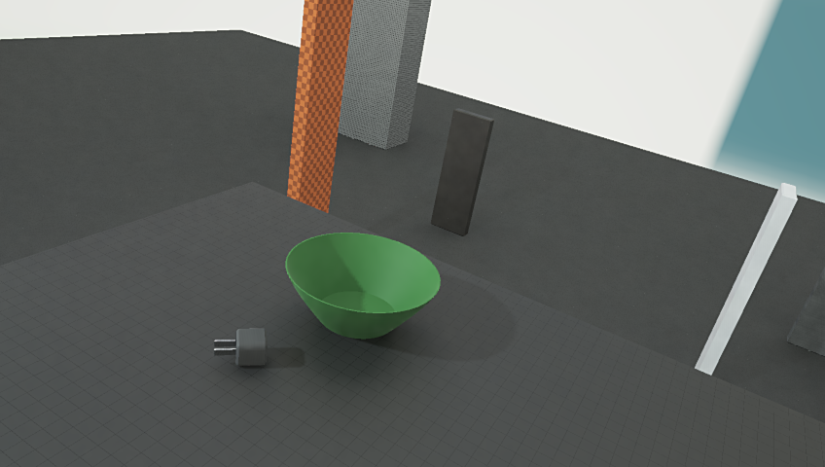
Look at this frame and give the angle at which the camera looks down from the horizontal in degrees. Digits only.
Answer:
26
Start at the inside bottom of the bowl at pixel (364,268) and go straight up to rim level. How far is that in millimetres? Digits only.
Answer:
56
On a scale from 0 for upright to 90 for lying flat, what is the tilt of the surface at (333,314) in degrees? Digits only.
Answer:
31
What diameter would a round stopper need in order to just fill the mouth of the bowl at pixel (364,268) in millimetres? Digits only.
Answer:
159
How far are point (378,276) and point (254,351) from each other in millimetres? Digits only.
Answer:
193
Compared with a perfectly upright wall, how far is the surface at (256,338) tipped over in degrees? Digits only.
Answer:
88
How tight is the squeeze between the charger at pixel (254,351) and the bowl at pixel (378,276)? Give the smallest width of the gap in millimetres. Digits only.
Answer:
47
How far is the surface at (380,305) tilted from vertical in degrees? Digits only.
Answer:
90
